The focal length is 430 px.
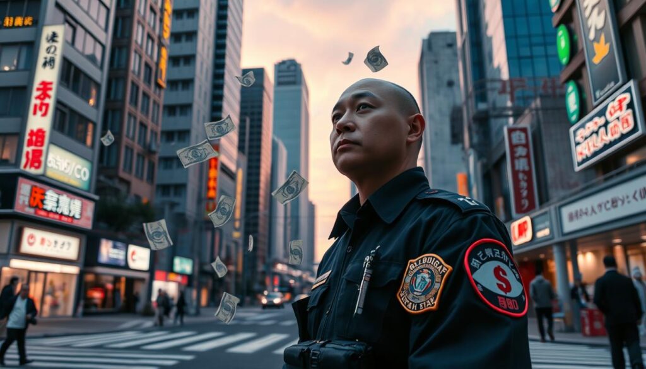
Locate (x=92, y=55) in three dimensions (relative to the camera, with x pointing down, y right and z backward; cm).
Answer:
(-788, -1412, -2644)

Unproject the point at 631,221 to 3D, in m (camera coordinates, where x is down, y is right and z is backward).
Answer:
(1.01, 8.50, -11.91)

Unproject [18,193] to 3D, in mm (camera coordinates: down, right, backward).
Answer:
(402, -13845, -19641)

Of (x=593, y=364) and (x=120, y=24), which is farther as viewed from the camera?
(x=120, y=24)

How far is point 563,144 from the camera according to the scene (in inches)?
861

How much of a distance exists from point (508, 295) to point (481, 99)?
42.9 meters

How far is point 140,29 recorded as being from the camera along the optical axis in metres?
36.6

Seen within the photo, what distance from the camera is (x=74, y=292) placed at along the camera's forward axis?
80.5 feet

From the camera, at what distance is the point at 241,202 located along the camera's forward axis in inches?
2606

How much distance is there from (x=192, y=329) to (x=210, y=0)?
165 ft

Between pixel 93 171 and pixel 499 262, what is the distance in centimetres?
2853

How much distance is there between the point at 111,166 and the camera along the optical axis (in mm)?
34188

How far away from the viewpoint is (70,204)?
23.0m

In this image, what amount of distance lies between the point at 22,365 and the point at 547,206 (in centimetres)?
1794

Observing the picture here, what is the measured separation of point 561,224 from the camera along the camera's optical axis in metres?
16.1

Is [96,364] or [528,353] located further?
[96,364]

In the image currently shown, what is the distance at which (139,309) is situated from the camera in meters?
32.1

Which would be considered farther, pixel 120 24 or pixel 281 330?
pixel 120 24

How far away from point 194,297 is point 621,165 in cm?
4043

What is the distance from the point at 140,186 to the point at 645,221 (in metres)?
36.0

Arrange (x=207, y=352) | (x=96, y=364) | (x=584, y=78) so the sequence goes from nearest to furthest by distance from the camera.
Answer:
1. (x=96, y=364)
2. (x=207, y=352)
3. (x=584, y=78)

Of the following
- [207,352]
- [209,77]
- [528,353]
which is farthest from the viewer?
[209,77]

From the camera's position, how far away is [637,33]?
13938 millimetres
